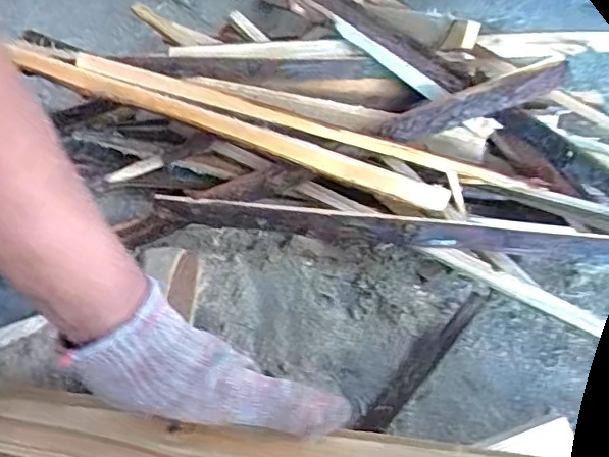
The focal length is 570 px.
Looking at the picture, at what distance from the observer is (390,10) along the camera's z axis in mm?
658

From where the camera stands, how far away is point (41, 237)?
27.0cm

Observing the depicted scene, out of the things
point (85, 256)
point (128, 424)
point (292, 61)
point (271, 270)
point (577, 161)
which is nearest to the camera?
point (85, 256)

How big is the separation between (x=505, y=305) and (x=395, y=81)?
248 mm

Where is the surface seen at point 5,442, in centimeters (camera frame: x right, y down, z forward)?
(-20.7, 14.8, 39.3)

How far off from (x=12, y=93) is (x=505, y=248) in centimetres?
38.6

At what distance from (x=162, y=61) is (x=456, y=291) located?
0.382 m

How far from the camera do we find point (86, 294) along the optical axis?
0.290m

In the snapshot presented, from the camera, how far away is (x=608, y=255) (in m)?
0.465

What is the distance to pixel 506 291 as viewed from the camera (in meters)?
0.470

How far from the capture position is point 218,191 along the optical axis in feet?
1.828

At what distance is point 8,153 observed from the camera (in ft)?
0.821

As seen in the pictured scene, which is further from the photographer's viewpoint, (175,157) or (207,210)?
(175,157)

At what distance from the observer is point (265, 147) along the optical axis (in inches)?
20.80

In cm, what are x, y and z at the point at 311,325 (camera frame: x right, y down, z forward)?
(0.6, 8.6, 50.3)

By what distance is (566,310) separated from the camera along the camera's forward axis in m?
0.445

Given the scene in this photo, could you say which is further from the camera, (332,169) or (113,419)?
(332,169)

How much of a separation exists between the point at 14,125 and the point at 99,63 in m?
0.319

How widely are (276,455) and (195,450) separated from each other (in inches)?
2.13

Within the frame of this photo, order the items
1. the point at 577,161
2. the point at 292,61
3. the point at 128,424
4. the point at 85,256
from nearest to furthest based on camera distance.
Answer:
the point at 85,256 → the point at 128,424 → the point at 577,161 → the point at 292,61

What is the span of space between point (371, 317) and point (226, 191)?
186 millimetres

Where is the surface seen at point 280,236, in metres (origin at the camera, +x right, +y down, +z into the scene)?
(-0.024, 0.008, 0.563)

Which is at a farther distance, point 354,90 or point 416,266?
point 354,90
